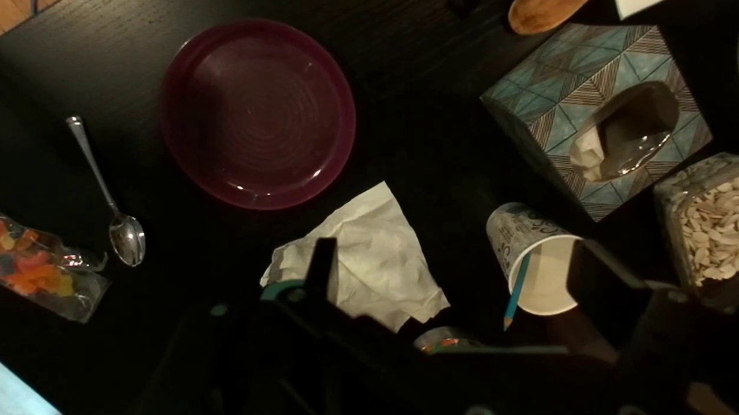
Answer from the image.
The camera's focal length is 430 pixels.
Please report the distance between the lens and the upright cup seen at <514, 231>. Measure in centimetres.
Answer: 43.2cm.
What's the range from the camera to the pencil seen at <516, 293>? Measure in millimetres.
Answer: 398mm.
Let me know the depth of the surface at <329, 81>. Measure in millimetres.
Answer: 420mm.
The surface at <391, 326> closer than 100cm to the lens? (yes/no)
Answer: Yes.
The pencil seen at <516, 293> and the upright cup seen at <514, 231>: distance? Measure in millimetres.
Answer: 66mm.
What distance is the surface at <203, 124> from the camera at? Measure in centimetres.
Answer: 43.1cm.
